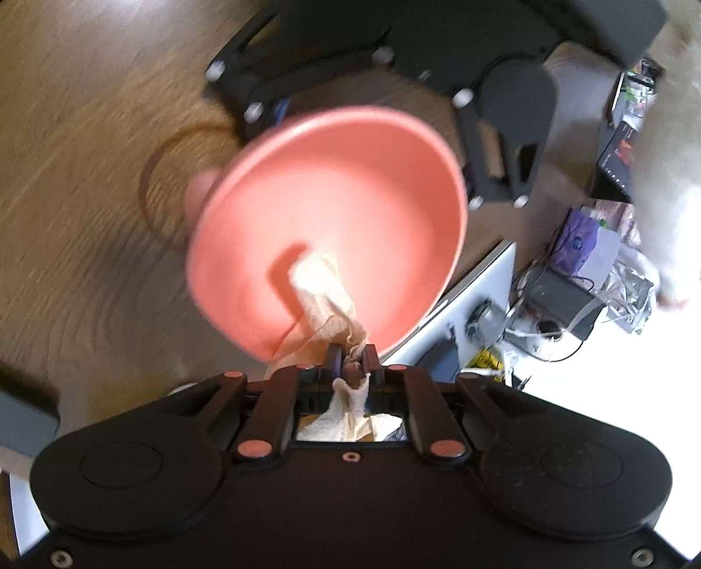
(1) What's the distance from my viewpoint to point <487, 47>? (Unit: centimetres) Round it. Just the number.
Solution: 9
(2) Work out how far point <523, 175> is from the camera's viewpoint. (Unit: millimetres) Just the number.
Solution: 143
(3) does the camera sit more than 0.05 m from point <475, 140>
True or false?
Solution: true
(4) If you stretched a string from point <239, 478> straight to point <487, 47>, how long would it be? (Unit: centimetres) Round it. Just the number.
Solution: 14
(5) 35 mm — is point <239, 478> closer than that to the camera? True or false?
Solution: false
